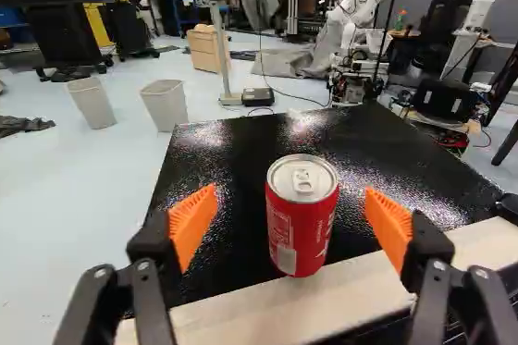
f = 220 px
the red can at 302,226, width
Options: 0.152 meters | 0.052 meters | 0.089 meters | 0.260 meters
0.052 meters
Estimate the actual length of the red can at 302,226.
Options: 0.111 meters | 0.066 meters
0.111 meters
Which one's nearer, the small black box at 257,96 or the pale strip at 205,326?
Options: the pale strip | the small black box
the pale strip
